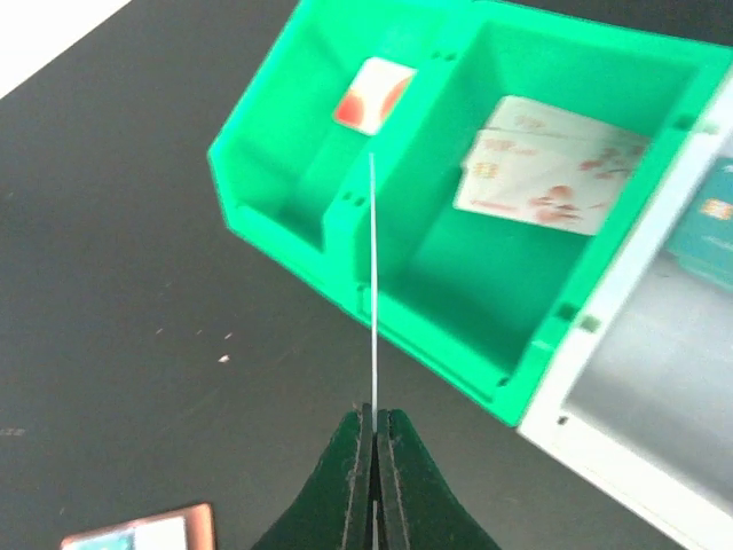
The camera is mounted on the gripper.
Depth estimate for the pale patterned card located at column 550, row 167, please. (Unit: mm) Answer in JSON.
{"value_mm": 258}
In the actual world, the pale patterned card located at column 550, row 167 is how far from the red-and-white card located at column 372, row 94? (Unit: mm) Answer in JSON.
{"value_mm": 146}
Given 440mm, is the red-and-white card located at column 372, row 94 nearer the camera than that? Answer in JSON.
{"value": true}
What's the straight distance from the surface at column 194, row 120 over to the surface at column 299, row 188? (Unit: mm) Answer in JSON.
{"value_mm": 165}
